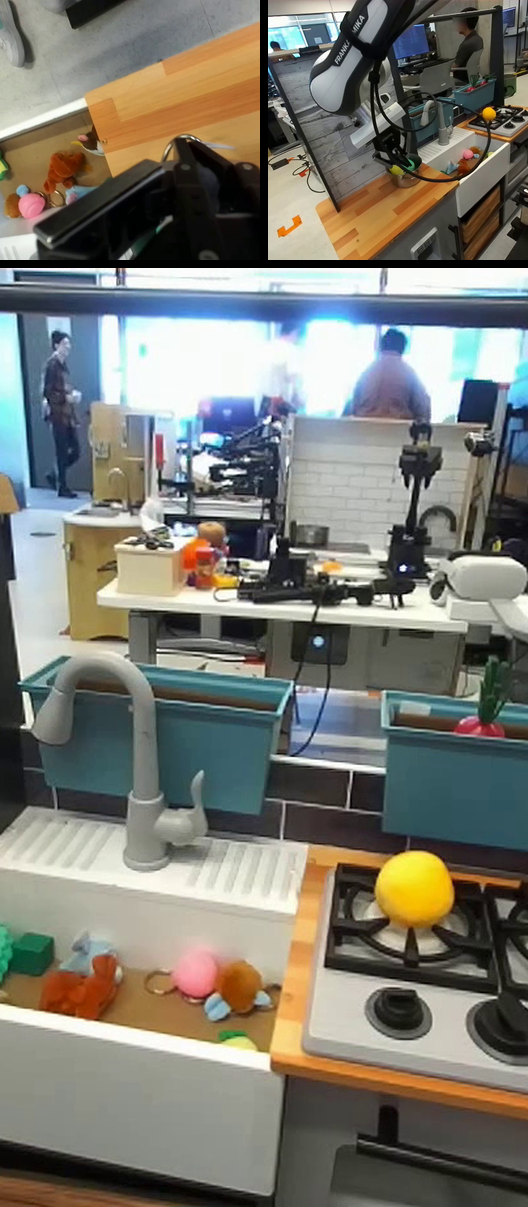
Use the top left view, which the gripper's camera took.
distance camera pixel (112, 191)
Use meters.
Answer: Its depth is about 0.107 meters.
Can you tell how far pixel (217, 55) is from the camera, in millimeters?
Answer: 252 millimeters or so.
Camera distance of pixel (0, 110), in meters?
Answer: 1.229 meters from the camera.
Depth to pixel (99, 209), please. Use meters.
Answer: Close to 0.097 meters.
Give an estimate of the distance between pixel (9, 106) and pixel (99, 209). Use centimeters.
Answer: They're about 122.3 centimeters apart.
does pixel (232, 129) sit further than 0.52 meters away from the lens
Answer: no
